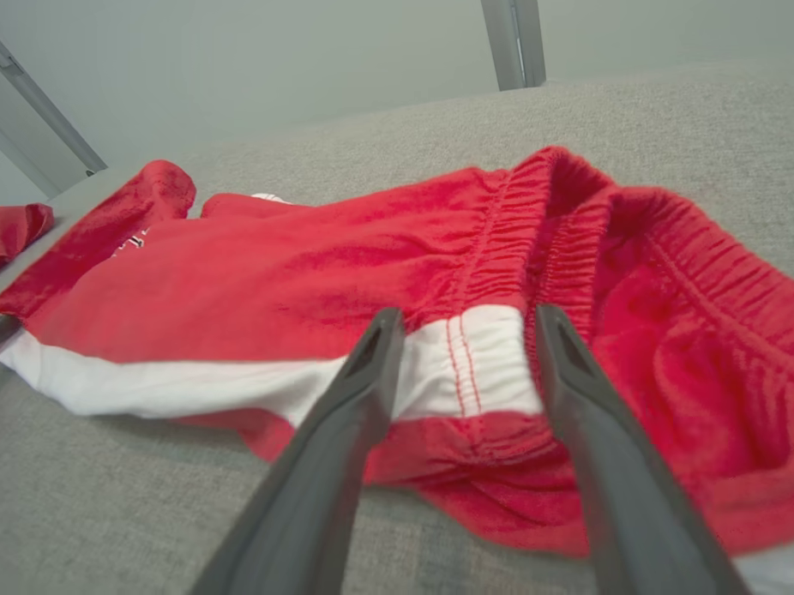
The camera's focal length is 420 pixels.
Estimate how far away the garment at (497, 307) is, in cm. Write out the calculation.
Physical size: about 10.5 cm
Edge pixels: (436, 506), (546, 148)
Size in pixels = sqrt((546 - 436)^2 + (506 - 148)^2) = 375 px
Depth = focal length * physical size / size in pixels = 420 * 10.5 / 375 = 11.8 cm
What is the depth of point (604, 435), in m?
0.07
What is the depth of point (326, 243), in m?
0.13
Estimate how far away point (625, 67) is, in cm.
57.6
